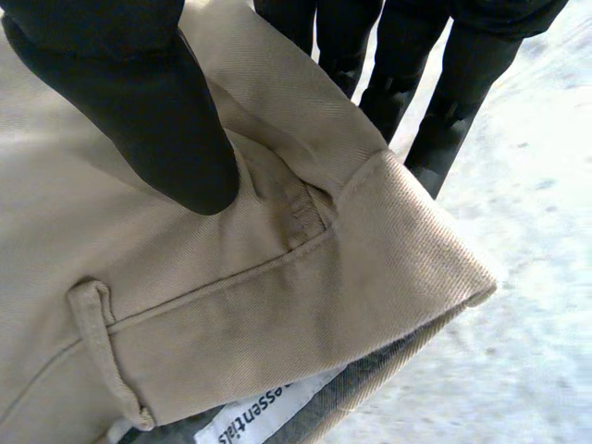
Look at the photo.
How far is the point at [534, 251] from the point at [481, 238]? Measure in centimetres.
8.6 centimetres.

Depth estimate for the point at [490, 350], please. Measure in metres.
0.595 metres.

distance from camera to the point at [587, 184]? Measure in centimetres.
63.7 centimetres.

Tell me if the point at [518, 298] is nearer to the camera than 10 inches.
No.

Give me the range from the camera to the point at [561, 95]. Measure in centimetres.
68.6 centimetres.

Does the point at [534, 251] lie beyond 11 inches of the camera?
Yes.

